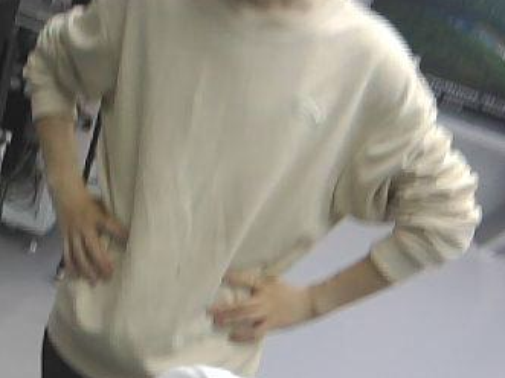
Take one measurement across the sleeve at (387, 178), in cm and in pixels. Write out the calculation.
Real span ≈ 17.5 cm
Opposite edges: (332, 208), (450, 145)
Span in the image = √((450 − 332)² + (208 − 145)²) = 134 px
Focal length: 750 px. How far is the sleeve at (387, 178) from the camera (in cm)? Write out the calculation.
Depth = focal length × real span ÷ span in the image = 750 × 17.5 ÷ 134 = 97.9 cm
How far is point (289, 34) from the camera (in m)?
0.942
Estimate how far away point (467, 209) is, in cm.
99.8
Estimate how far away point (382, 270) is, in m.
1.045
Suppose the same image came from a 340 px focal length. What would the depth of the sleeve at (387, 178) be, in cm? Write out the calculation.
Depth = focal length × real span ÷ span in the image = 340 × 17.5 ÷ 134 = 44.4 cm
